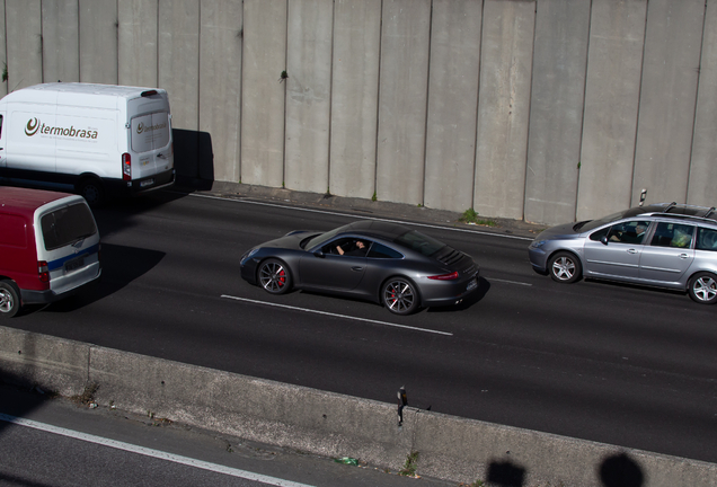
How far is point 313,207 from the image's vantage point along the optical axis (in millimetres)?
19984

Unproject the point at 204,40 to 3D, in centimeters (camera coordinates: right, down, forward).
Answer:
(-464, -614, 2166)

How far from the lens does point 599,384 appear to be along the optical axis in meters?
9.55

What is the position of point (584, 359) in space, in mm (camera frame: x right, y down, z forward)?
(3275, 1674, 10398)

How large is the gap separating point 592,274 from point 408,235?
3.94 metres

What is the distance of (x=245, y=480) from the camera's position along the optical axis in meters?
7.04

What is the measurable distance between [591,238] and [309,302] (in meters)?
5.59

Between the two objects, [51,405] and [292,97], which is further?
[292,97]

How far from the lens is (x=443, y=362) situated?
10062 millimetres

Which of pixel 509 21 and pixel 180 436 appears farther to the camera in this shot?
pixel 509 21

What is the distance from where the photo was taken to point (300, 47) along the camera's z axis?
2088 cm

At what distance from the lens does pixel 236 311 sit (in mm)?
11656

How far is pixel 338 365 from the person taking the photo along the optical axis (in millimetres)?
9789

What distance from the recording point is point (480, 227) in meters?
19.3

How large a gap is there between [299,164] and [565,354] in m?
12.6

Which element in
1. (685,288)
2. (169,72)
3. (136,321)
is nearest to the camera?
(136,321)

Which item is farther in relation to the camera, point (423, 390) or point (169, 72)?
point (169, 72)

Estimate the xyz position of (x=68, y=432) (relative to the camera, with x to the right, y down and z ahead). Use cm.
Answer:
(-318, 207, 786)

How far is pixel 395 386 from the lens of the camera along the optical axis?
9227 mm

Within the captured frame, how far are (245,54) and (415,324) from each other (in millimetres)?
12781

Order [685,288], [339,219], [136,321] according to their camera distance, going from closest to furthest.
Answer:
1. [136,321]
2. [685,288]
3. [339,219]

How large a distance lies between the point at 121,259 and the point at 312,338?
17.7ft

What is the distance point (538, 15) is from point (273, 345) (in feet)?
42.0
